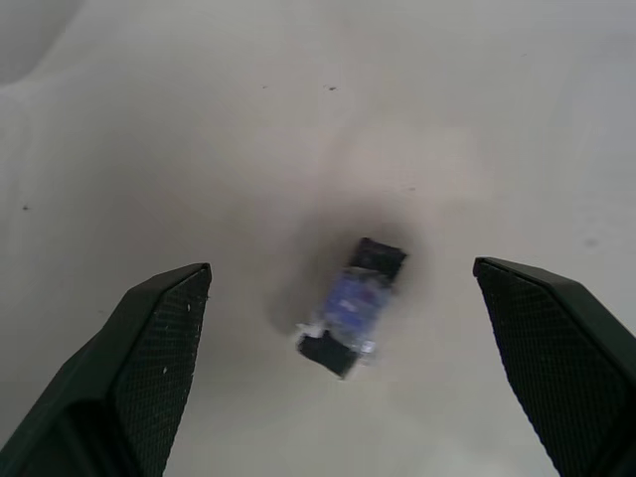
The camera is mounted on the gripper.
Of point <535, 330> and point <79, 24>, which one is farther from the camera?
(a) point <535, 330> (b) point <79, 24>
(b)
camera to point <552, 316> distance pls
(a) 0.8 cm (b) 1.7 cm (c) 7.1 cm (d) 3.4 cm
(c)
Point <167, 314> closer than point <381, 377>?
(a) Yes (b) No
(a)
How far from the camera would you say point <578, 437> is?
(a) 1.6 cm (b) 3.2 cm (c) 12.8 cm (d) 6.4 cm
(d)
How distant is point <552, 316> from point <167, 314>?
(a) 3.4 cm (b) 15.2 cm (c) 7.1 cm
(c)
How far does point <274, 307> lie from the point of view of this shot?
(a) 3.0 cm (b) 6.0 cm (c) 12.3 cm
(c)
